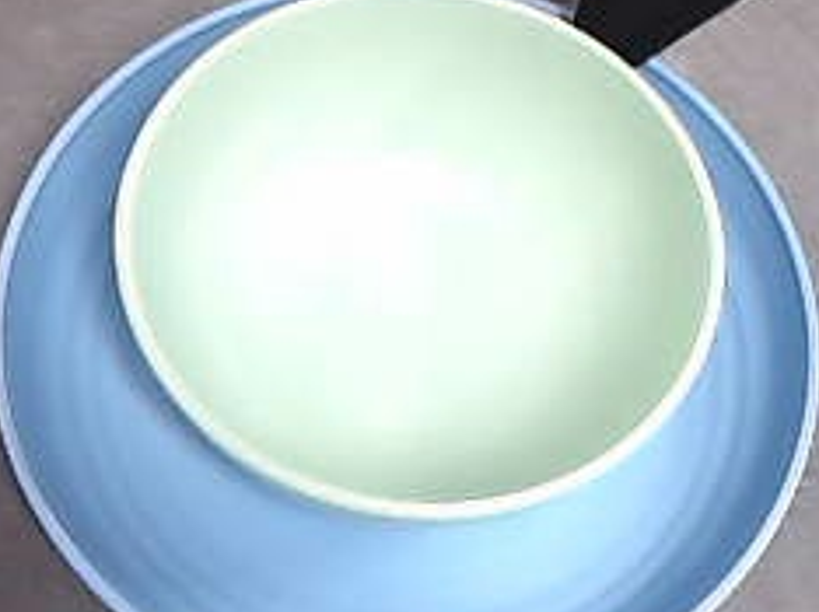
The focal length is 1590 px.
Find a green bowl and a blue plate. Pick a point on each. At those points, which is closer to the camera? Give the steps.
Green bowl: at (418, 246), depth ≈ 40.8 cm
Blue plate: at (320, 610), depth ≈ 36.2 cm
Comparison: 36.2 < 40.8
Closer: blue plate
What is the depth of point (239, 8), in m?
0.407
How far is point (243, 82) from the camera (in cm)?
38.3
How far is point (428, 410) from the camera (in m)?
0.387
